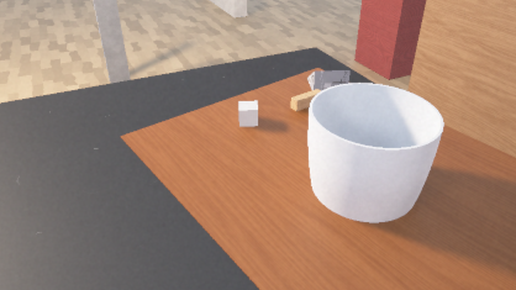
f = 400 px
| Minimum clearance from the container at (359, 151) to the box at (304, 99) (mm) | 116 |
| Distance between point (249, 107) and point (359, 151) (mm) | 230 |
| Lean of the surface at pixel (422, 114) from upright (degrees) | 1 |
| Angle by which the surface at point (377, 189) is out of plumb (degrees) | 5 |
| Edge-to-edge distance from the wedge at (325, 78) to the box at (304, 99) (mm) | 20 |
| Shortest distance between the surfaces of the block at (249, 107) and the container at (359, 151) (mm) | 112 |
